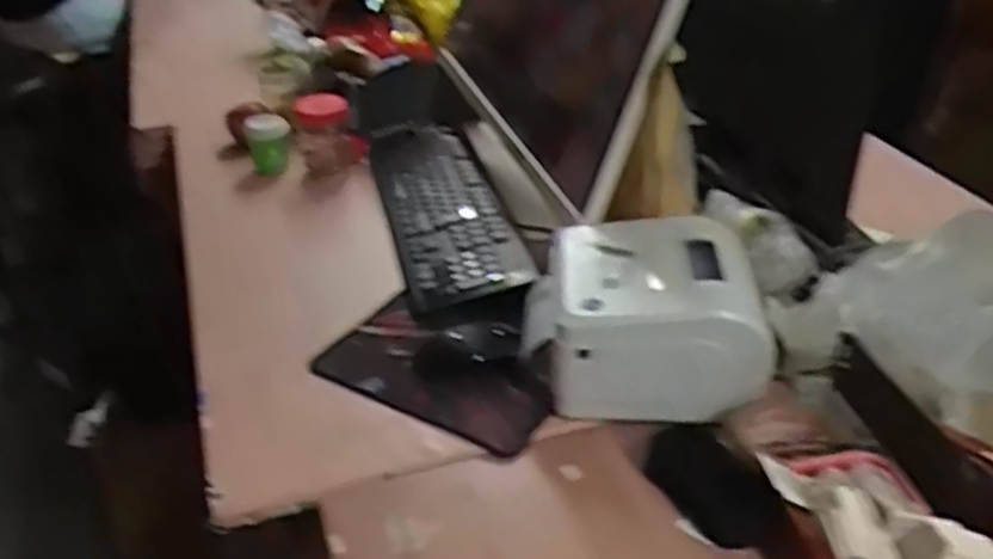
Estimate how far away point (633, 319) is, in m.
0.805
